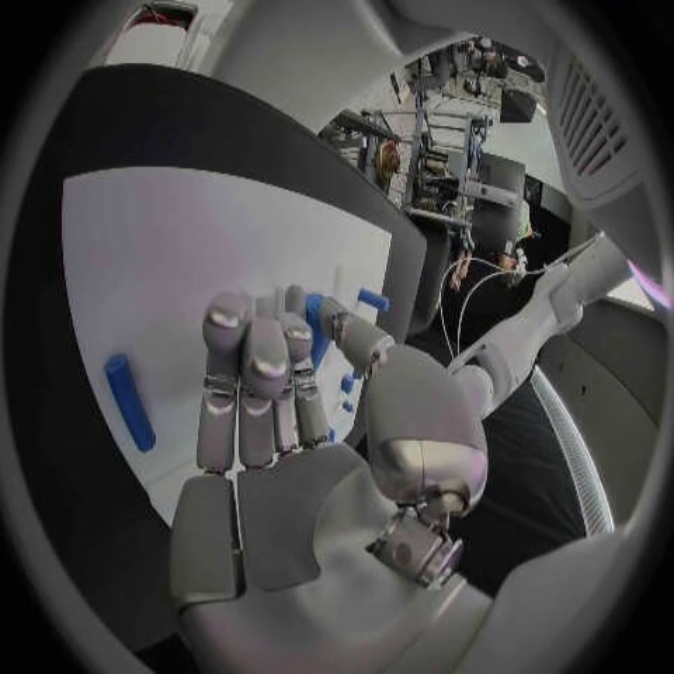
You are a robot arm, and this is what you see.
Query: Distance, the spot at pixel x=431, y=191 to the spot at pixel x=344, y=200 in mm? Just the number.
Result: 1294
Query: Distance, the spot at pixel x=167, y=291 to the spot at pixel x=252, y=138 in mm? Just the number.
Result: 97
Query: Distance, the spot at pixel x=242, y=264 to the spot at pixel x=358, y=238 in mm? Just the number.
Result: 158
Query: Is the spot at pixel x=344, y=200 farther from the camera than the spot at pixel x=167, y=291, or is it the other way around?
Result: spot at pixel x=344, y=200
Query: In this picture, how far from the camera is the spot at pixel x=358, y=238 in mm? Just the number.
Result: 229
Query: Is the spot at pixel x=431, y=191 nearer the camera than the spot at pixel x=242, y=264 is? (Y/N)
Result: N
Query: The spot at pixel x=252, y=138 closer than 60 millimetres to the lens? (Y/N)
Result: N
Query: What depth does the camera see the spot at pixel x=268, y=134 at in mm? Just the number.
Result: 102
